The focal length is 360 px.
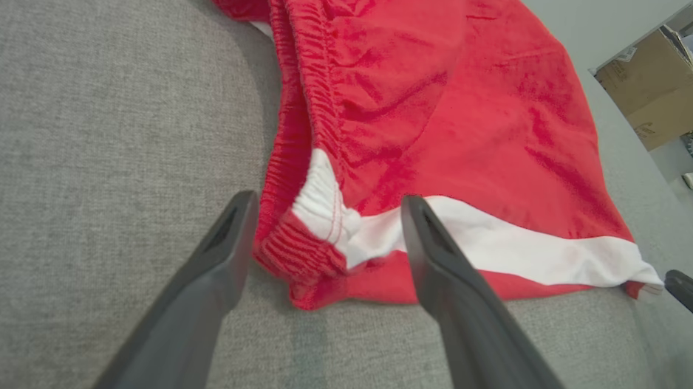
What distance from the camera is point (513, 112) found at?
231 millimetres

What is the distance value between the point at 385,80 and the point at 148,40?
9.8 cm

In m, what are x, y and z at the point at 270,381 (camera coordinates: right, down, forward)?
(-0.024, 0.059, 0.110)

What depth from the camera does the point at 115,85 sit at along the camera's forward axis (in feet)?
0.392

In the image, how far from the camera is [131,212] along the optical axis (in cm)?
10.6

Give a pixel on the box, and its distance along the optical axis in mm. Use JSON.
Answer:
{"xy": [657, 83], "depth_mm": 988}

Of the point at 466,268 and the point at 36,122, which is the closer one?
the point at 466,268

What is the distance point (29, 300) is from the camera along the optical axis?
0.278 ft

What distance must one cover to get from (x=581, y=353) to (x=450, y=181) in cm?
12.5

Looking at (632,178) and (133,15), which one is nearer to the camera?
(133,15)

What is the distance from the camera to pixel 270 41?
17.2 centimetres

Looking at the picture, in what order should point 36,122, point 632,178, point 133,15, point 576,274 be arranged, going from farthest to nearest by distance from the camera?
point 632,178, point 576,274, point 133,15, point 36,122

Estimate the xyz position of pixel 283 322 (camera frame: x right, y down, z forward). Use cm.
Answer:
(-2.1, 4.3, 11.9)

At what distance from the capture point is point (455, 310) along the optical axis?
0.073 m

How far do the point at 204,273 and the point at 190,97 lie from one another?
0.088m

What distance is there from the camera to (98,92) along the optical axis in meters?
0.115

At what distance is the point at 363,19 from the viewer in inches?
6.45

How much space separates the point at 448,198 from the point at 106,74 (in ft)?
0.484
